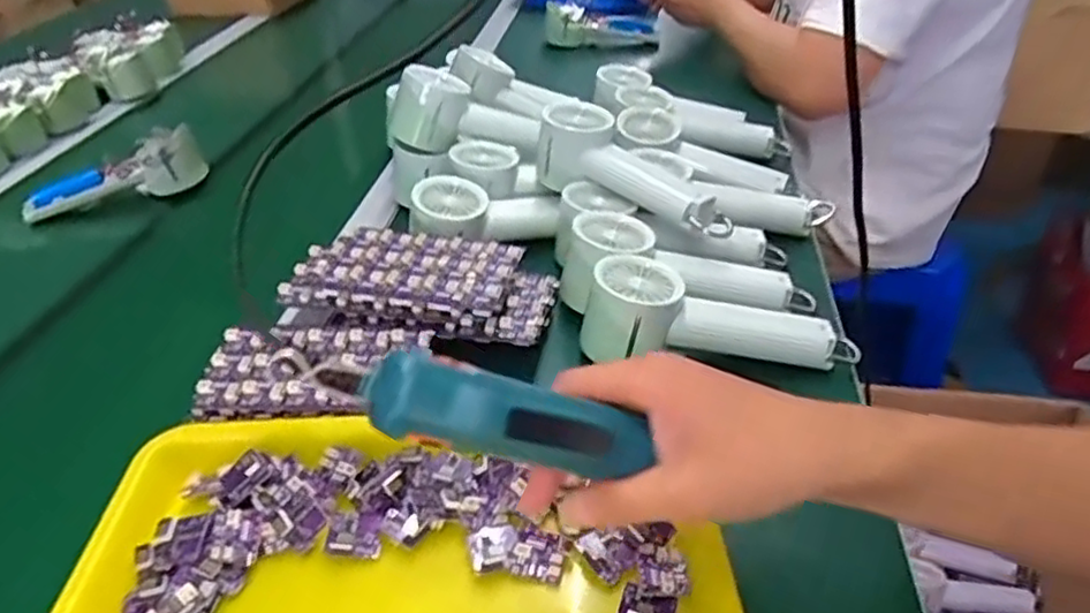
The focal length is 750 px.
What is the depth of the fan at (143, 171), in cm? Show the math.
Edge pixels: (24, 222), (196, 140)
Physical size ≈ 19.4 cm
Size in pixels = √((196 − 24)² + (222 − 140)²) = 191 px
Distance from the camera = focal length × physical size / size in pixels = 750 × 19.4 / 191 = 76.2 cm
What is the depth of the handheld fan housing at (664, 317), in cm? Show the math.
Edge pixels: (579, 335), (854, 346)
Physical size ≈ 19.6 cm
Size in pixels = √((854 − 579)² + (346 − 335)²) = 275 px
Distance from the camera = focal length × physical size / size in pixels = 750 × 19.6 / 275 = 53.5 cm
